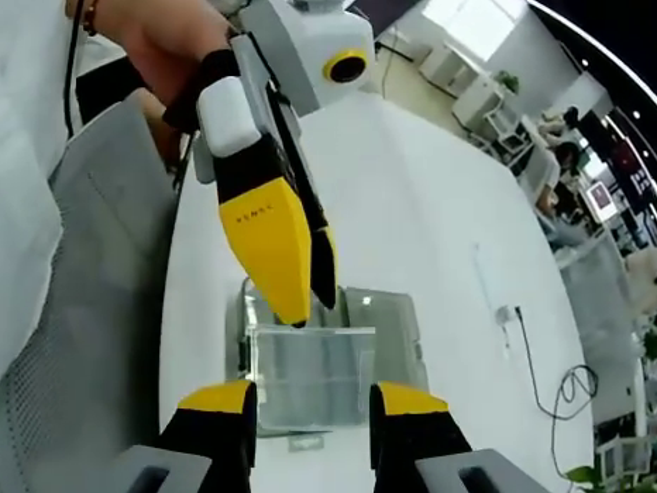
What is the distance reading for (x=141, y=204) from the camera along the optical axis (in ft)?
0.935

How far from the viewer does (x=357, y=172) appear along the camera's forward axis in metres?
0.555

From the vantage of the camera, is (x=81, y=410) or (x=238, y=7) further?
(x=238, y=7)

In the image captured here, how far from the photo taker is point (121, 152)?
0.232 m

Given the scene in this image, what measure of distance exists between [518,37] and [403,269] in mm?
5958

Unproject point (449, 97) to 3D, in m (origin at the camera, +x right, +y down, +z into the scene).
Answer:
(2.002, -2.441, 4.185)

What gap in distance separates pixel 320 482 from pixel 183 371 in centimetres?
19.4

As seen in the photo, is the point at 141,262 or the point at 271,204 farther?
the point at 141,262

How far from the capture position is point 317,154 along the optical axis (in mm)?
530

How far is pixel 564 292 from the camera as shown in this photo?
2.720ft

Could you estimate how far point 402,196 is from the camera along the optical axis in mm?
583

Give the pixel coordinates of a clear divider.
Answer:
(313, 375)

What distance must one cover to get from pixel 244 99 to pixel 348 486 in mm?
375

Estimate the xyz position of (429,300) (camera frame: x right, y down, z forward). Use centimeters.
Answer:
(16.7, 8.9, 46.8)

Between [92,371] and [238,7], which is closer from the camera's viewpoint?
[92,371]

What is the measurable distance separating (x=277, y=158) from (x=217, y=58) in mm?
64

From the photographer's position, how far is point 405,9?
617mm

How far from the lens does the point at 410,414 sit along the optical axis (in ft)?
0.257
